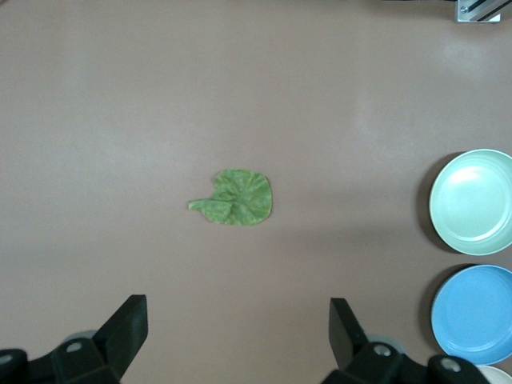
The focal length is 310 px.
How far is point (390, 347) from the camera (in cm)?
10.5
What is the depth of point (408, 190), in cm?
58.6
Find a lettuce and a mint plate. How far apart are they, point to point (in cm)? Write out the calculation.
Lettuce: at (238, 198), depth ~ 56.4 cm
Mint plate: at (474, 202), depth ~ 58.5 cm
Difference in the image plane ~ 44.7 cm
Depth difference = 58.5 - 56.4 = 2.1 cm
Total distance = sqrt(difference in the image plane**2 + depth difference**2) = sqrt(44.7**2 + 2.1**2) = 44.7 cm
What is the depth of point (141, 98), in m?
0.55
